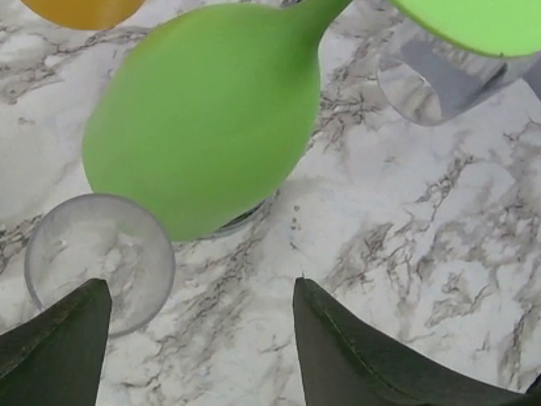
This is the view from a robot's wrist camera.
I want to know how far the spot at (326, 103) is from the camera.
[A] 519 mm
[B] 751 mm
[A]
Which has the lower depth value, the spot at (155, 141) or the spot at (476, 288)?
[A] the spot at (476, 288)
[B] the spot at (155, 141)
[B]
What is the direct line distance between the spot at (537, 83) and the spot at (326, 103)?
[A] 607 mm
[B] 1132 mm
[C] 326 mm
[C]
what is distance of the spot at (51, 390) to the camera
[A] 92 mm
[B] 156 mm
[A]
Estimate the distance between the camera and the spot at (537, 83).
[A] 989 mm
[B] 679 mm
[B]
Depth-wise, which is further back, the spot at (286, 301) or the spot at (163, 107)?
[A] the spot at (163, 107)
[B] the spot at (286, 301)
[B]
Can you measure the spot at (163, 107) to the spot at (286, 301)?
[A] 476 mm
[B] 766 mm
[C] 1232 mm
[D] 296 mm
[D]
